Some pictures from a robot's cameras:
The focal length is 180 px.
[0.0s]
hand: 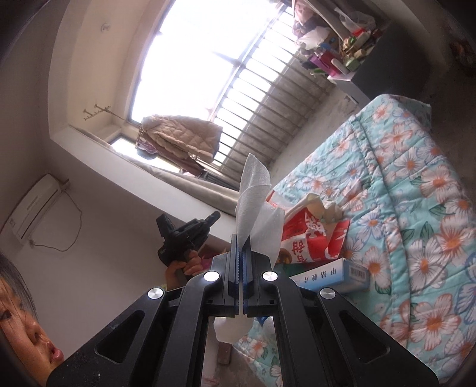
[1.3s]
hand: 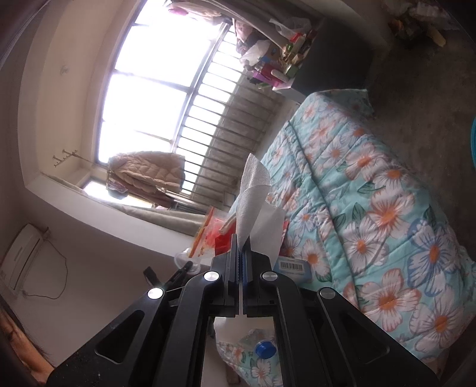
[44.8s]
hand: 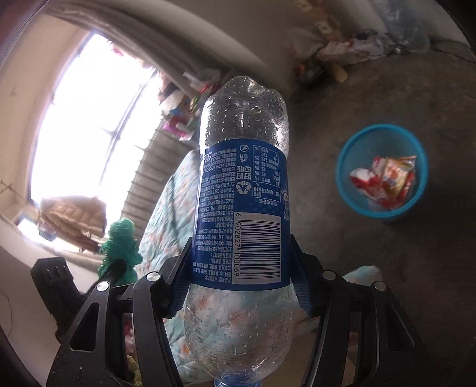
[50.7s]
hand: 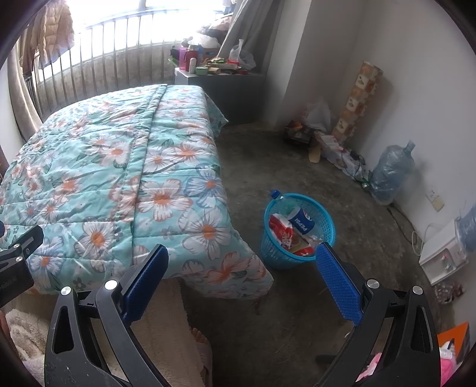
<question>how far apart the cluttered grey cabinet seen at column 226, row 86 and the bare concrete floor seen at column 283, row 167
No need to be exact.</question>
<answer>around 0.62 m</answer>
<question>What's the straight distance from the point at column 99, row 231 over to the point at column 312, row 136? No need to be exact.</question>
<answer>around 1.27 m</answer>
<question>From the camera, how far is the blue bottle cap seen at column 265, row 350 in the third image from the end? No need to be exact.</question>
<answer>around 0.21 m</answer>
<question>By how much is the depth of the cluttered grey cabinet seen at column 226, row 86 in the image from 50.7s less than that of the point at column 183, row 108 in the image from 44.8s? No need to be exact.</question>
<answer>0.37 m</answer>
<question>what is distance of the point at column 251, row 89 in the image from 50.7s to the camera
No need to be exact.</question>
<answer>around 1.11 m</answer>
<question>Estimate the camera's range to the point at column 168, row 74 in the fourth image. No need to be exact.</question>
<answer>around 1.77 m</answer>
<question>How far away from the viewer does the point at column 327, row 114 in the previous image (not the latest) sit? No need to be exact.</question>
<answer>around 0.81 m</answer>
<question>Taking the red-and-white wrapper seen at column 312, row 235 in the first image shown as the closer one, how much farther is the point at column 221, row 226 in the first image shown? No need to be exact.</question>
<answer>around 1.27 m</answer>
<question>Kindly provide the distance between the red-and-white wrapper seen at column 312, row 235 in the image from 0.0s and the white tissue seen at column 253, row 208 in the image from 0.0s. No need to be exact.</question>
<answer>around 0.18 m</answer>
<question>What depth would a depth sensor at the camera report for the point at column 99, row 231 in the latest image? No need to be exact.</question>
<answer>around 0.16 m</answer>
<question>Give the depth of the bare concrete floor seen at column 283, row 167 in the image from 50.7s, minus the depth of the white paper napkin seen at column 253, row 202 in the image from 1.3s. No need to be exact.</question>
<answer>0.95 m</answer>
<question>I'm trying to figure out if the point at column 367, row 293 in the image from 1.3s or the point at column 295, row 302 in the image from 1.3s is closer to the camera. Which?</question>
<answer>the point at column 295, row 302 in the image from 1.3s</answer>
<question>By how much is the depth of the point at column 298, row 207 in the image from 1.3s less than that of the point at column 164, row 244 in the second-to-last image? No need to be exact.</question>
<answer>0.09 m</answer>
